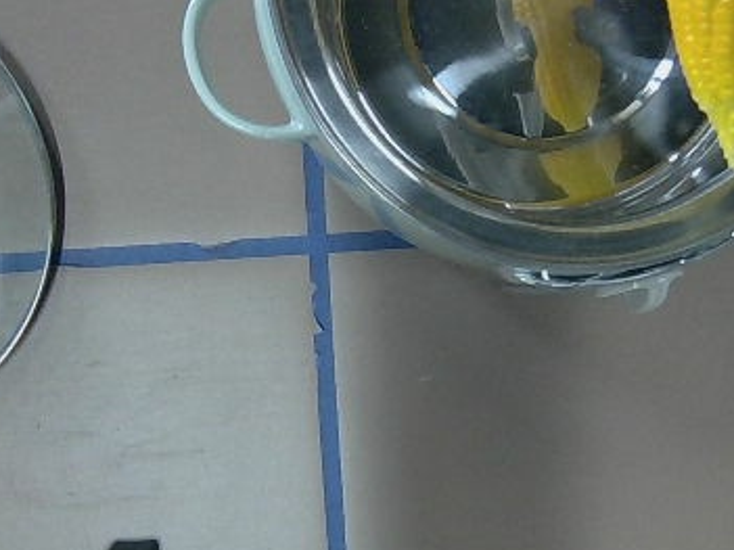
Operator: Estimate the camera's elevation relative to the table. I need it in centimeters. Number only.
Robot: 50.6
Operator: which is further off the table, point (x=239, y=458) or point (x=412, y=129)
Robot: point (x=412, y=129)
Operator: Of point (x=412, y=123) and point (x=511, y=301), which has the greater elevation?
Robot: point (x=412, y=123)
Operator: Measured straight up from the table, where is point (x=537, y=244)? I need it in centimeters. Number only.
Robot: 13.4
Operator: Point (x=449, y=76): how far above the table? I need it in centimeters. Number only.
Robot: 3.9
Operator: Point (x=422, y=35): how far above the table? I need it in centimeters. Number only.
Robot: 3.9
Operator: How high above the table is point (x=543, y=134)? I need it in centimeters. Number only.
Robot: 4.3
